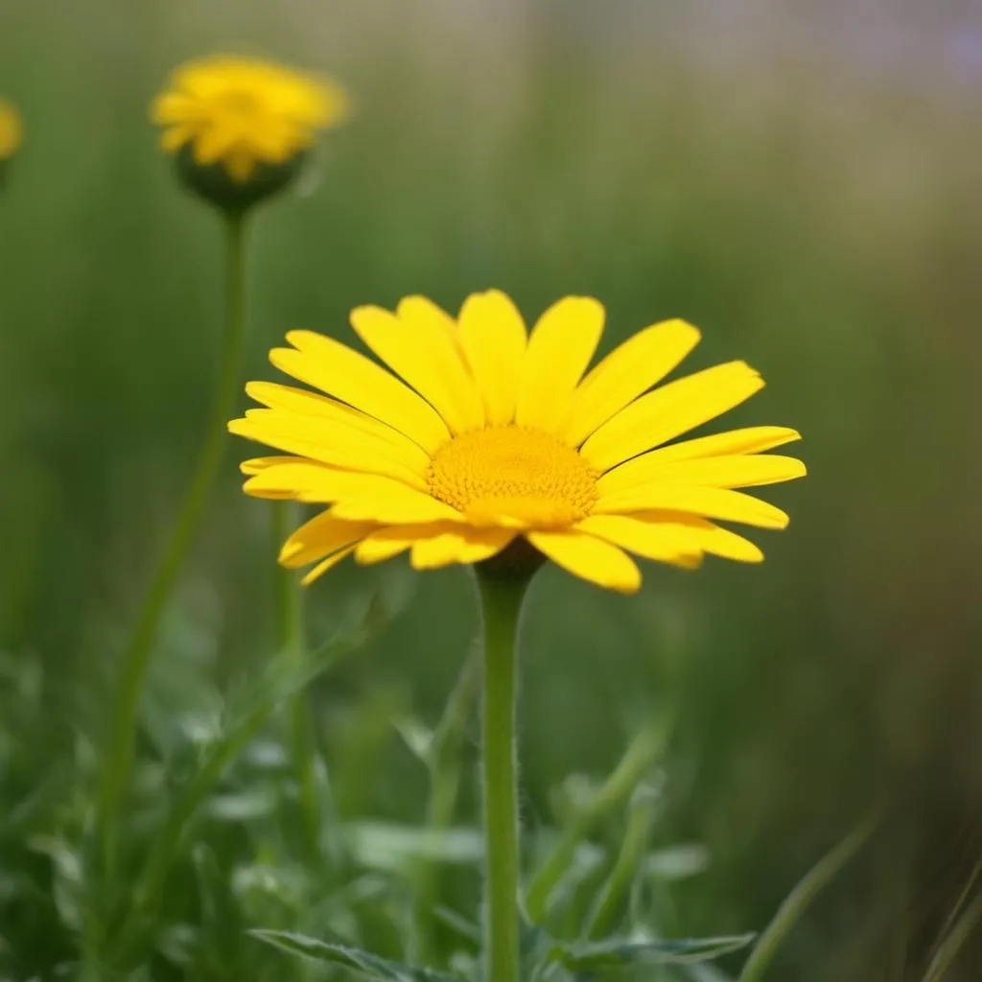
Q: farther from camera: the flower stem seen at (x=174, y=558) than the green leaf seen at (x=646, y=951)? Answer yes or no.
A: Yes.
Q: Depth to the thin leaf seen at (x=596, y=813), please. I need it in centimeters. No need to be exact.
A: It's roughly 21 cm from the lens.
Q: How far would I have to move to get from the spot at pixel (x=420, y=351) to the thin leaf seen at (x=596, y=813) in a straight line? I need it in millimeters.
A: I get 58 mm.
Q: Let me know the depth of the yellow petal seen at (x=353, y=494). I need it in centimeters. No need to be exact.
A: It's about 15 cm away.
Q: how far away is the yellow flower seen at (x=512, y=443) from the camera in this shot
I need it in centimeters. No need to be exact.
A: Looks like 17 cm.
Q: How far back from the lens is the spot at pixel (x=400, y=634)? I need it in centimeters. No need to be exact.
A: Looks like 29 cm.
